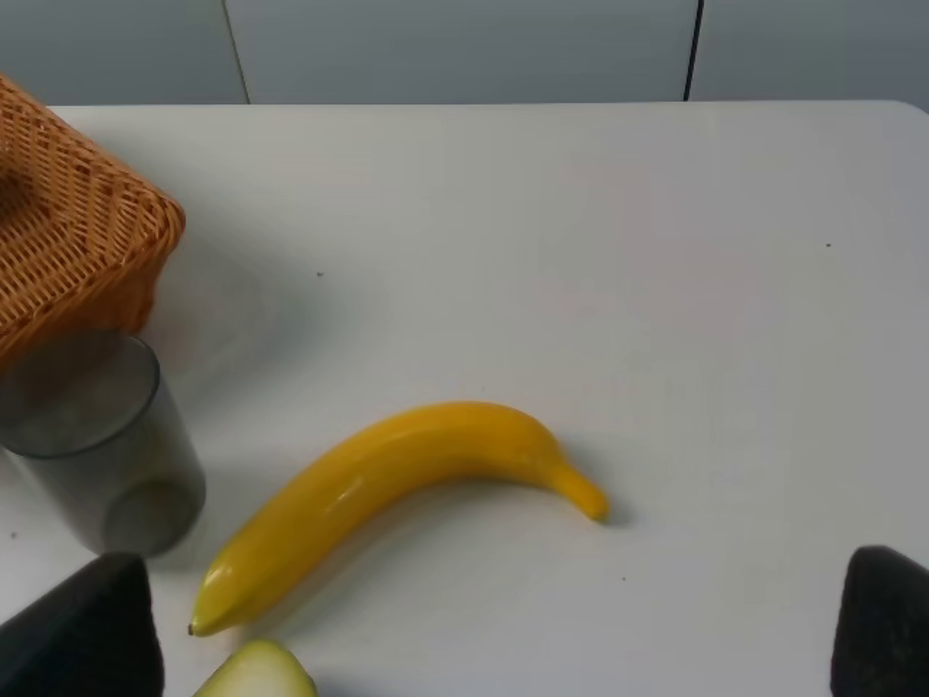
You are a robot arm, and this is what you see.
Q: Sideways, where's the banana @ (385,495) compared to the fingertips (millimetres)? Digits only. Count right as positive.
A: -33
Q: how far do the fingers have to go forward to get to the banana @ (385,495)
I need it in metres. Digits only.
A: 0.263
